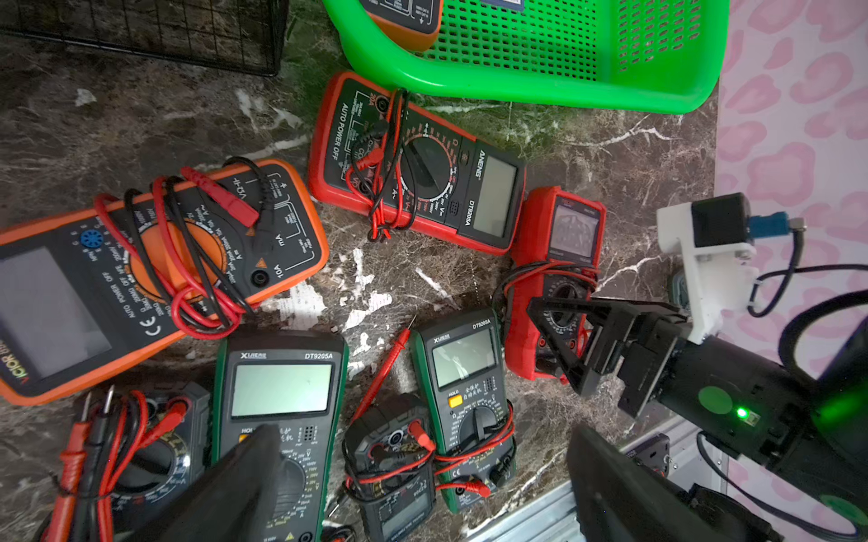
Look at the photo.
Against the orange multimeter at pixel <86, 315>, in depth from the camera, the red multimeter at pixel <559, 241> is farther.
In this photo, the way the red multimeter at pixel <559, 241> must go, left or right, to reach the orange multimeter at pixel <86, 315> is left.
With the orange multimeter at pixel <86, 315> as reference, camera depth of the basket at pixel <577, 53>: farther.
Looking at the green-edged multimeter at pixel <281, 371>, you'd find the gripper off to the right in this shot.
